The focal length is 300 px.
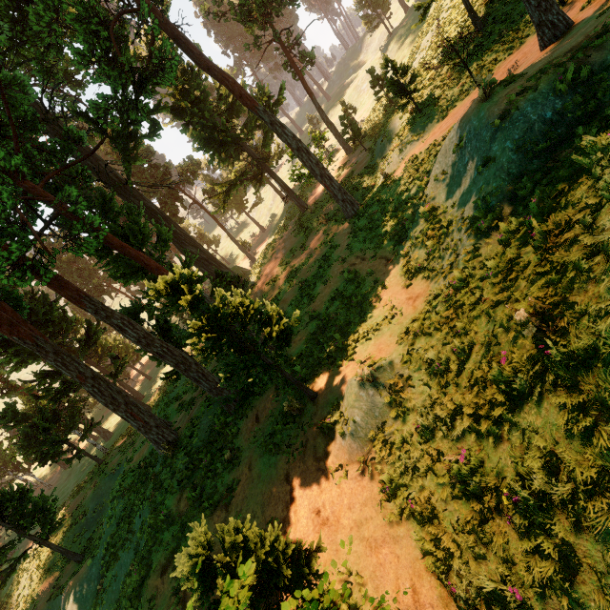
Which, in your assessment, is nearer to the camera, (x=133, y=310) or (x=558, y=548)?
(x=558, y=548)

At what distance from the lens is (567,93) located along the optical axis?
7.01m

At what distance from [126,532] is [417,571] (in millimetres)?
16444

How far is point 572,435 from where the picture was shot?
11.9 ft

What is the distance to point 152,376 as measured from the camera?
147ft

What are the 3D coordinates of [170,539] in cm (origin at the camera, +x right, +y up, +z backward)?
(-462, -804, -1044)

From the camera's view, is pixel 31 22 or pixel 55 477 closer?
pixel 31 22

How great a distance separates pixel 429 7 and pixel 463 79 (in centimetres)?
571

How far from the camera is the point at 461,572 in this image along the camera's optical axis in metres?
4.80

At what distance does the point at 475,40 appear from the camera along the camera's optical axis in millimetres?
17062

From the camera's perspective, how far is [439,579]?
16.4ft

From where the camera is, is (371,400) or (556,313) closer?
(556,313)

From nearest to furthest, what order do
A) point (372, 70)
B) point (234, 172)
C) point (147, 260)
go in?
point (147, 260), point (372, 70), point (234, 172)

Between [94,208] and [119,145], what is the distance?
3.94 metres

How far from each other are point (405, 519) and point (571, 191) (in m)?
6.68

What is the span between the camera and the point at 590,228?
419 centimetres

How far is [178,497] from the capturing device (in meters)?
11.9

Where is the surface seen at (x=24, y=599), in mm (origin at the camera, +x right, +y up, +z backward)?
(-18018, -18936, -19578)

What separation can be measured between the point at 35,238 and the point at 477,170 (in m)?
13.2

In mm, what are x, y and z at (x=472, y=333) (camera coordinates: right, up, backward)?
(3644, -613, -6645)

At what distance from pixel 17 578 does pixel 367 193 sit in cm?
3874

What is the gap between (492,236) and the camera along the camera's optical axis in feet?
25.1

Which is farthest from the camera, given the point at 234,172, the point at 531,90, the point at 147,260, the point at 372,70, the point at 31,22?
the point at 234,172
